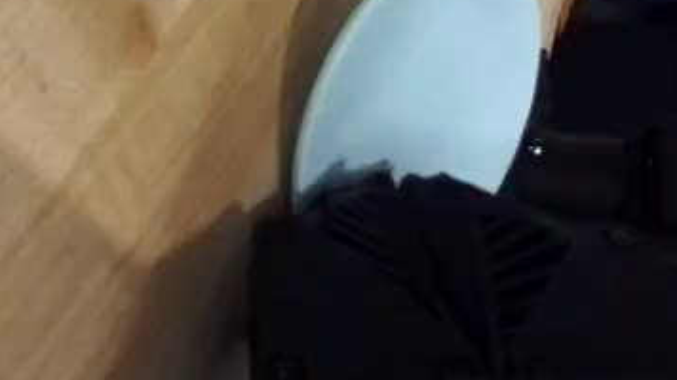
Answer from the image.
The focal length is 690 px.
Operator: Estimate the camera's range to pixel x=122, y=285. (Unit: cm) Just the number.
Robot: 12.6
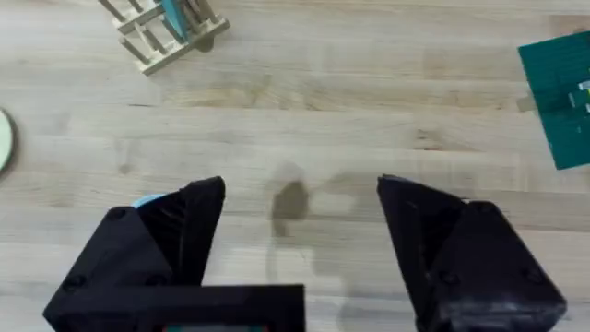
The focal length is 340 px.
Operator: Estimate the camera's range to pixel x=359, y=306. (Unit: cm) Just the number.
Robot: 39.8
